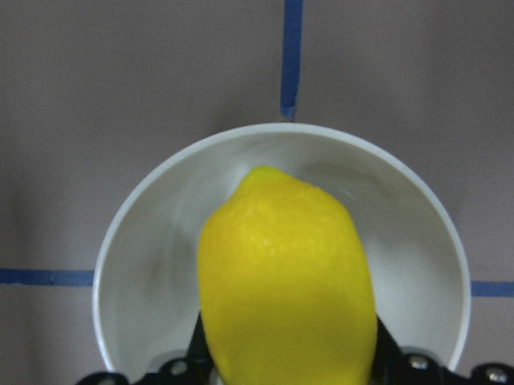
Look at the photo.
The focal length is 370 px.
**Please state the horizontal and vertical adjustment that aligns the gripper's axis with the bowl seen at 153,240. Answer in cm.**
Go 6.2 cm left and 3.3 cm up.

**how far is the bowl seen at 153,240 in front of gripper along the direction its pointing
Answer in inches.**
The bowl seen at 153,240: 0.8 in.

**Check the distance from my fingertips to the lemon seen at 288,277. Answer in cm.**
4.8 cm.

